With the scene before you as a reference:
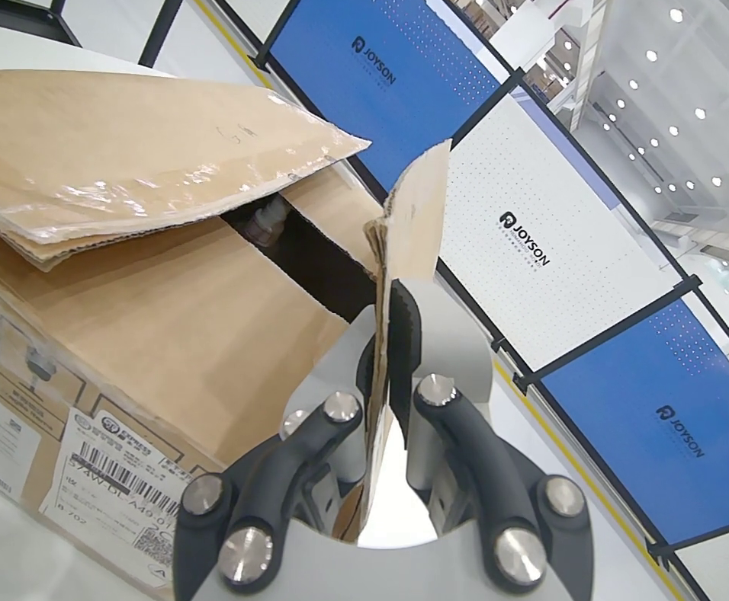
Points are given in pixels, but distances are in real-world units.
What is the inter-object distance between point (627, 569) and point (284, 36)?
3.867 m

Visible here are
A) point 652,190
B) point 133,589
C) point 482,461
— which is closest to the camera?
point 482,461

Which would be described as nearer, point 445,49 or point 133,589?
point 133,589

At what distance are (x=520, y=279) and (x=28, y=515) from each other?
2.409 meters

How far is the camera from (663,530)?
2.267m

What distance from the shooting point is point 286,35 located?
8.129ft

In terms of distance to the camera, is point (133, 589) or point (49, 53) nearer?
point (133, 589)

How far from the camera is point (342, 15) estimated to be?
227.5cm

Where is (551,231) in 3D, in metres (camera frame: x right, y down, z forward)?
(1.126, -0.398, 2.140)

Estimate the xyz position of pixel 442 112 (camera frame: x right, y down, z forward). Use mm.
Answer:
(466, -1147, 2204)

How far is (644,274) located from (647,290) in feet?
0.318

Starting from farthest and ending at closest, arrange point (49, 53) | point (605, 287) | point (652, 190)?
point (652, 190)
point (605, 287)
point (49, 53)

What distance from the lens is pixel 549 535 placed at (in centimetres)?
6.1

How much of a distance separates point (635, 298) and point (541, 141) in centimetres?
108.7

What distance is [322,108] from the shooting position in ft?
8.331

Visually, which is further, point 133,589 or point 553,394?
point 553,394

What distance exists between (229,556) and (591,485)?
267.8 centimetres

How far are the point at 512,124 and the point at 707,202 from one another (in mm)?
6664

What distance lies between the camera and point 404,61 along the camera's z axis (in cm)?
219.8

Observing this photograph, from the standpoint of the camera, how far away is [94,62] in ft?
1.589

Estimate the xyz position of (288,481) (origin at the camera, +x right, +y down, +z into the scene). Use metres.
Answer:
(-0.014, 0.034, 0.070)

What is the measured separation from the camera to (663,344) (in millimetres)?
2004

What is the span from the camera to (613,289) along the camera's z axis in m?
2.057
